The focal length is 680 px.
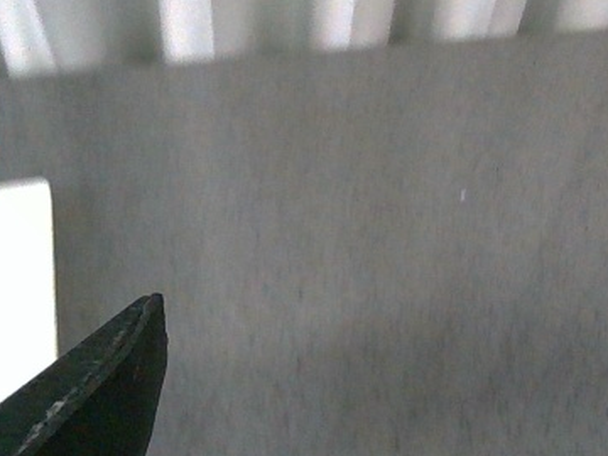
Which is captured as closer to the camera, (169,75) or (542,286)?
(542,286)

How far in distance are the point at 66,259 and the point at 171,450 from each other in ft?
0.54

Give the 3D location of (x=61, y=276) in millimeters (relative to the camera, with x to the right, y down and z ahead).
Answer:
(-163, 32, 476)

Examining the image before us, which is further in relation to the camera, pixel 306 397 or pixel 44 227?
pixel 44 227

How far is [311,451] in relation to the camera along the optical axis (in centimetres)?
39.9

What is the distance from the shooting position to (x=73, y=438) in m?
0.08

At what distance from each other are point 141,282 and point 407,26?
0.43 meters

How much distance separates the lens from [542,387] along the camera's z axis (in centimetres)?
43.4

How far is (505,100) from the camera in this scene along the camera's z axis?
65.3cm

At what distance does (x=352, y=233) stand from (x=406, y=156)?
109 mm

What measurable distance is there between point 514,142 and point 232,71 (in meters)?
0.28

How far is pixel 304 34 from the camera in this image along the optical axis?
718 millimetres

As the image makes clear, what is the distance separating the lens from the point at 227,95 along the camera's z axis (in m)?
0.63

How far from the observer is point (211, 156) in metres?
0.57

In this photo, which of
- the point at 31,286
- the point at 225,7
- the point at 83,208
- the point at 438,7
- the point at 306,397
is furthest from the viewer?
the point at 438,7

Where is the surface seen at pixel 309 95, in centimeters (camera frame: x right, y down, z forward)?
(0.6, -12.6, 63.7)

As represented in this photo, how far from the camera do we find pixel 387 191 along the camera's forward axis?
21.72 inches

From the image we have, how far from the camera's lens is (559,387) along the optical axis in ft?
1.42

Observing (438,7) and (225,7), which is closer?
(225,7)

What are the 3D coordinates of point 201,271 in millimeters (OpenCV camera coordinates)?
(-70, 29, 484)

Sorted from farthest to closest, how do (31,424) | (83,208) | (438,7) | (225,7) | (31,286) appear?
(438,7)
(225,7)
(83,208)
(31,286)
(31,424)

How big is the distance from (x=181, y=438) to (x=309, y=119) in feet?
1.03

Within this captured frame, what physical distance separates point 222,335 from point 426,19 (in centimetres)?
46.3
